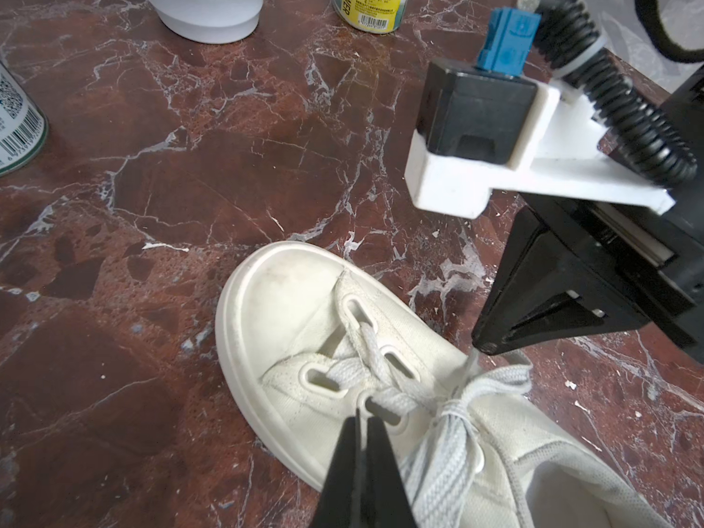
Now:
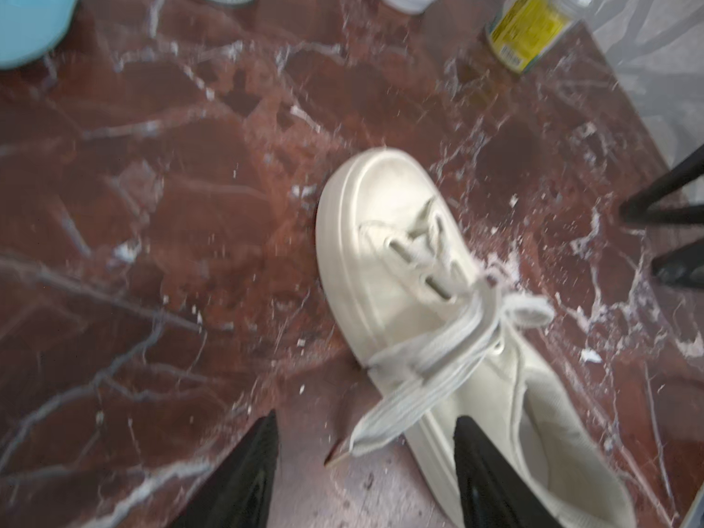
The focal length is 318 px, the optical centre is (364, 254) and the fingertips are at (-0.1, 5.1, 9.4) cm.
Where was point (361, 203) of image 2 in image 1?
[252, 348]
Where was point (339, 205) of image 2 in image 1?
[230, 360]
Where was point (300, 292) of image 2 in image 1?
[241, 469]
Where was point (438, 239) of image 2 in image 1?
[361, 336]
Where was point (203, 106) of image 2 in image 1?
[30, 318]
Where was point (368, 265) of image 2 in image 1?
[293, 422]
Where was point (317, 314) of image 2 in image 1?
[274, 482]
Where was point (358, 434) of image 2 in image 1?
out of view
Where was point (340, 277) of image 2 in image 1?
[273, 447]
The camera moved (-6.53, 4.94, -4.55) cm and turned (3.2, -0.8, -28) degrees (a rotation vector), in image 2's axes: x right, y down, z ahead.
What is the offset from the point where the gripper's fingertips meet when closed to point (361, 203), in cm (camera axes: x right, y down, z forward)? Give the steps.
In image 1: (252, 348)
Lens distortion: small
With the camera's turn undone = (252, 348) rotated by (-3.2, 0.8, 28) degrees = (220, 303)
Shift in x = 220 − 361 = -141 px
Pixels from centre = 220 − 364 = -144 px
Depth = (focal length × move right − pixels from centre × move ahead) / shift = (318 × (-6.53) − (-144) × (-4.55)) / (-141) = (-2076.54 − 655.2) / (-141) = -2731.74 / (-141) = 19.4 cm
Right of the camera ≈ -0.2 cm
Down from the camera ≈ -2.9 cm
From the fingertips = (right, down, depth) − fingertips = (-0.2, -2.9, 19.4) − (-0.1, 5.1, 9.4) = (-0.1, -8.0, 10.0) cm
Is that point where the fingertips would close? no
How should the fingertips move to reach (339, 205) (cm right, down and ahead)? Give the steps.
In image 1: (230, 360)
Lens distortion: small
With the camera's turn undone = (230, 360) rotated by (-3.2, 0.8, 28) degrees = (195, 303)
Shift in x = 195 − 339 = -144 px
Pixels from centre = 195 − 364 = -169 px
Depth = (focal length × move right − pixels from centre × move ahead) / shift = (318 × (-6.53) − (-169) × (-4.55)) / (-144) = (-2076.54 − 768.95) / (-144) = -2845.49 / (-144) = 19.8 cm
Right of the camera ≈ -1.6 cm
Down from the camera ≈ -2.8 cm
From the fingertips = (right, down, depth) − fingertips = (-1.6, -2.8, 19.8) − (-0.1, 5.1, 9.4) = (-1.5, -7.9, 10.4) cm
Is that point where the fingertips would close? no
